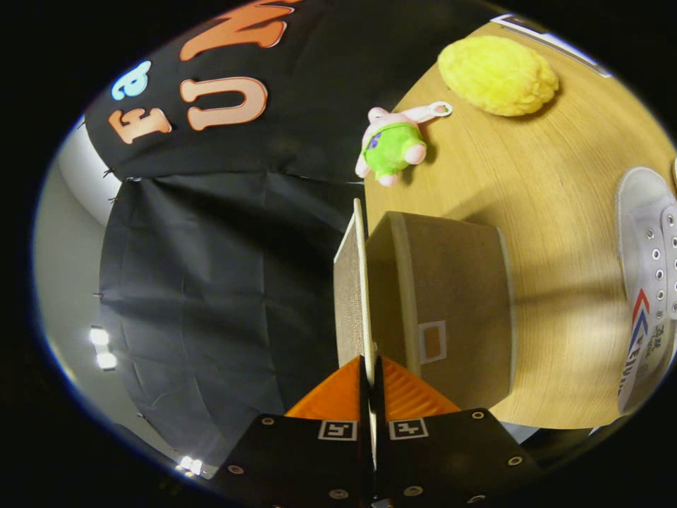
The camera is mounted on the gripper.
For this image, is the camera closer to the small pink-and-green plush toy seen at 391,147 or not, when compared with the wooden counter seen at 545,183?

No.

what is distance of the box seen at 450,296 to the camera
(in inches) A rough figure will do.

7 inches, roughly.

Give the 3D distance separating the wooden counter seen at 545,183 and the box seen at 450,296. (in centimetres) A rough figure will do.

Looks like 20 centimetres.

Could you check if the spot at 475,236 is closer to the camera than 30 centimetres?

Yes.

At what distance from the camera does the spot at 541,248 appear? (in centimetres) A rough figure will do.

Roughly 19 centimetres from the viewpoint.

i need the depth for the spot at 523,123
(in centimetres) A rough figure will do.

That's 18 centimetres.

